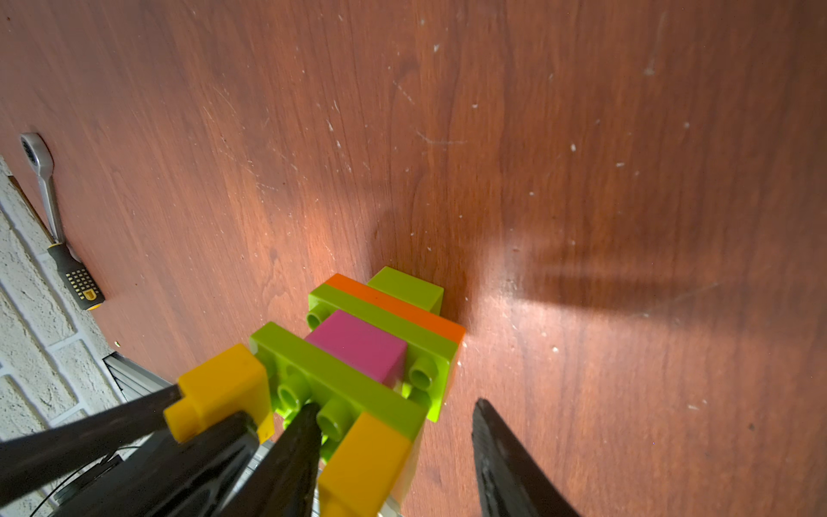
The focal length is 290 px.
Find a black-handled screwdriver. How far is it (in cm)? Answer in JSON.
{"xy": [79, 281], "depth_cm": 41.0}
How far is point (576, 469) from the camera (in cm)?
13.2
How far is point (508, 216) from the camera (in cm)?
10.7
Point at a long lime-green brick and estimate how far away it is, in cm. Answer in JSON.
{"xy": [282, 350], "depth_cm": 9.2}
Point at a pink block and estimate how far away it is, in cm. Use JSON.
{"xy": [371, 350], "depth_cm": 9.6}
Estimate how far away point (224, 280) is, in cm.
22.7
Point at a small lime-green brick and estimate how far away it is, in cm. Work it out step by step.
Pixel: (397, 284)
Endpoints: (375, 275), (441, 302)
Size in the image = √((441 − 375)² + (302 − 275)²) = 71 px
Physical size ≈ 3.3 cm
Distance = focal length × physical size ÷ size in the image = 290 × 3.3 ÷ 71 = 13.5 cm
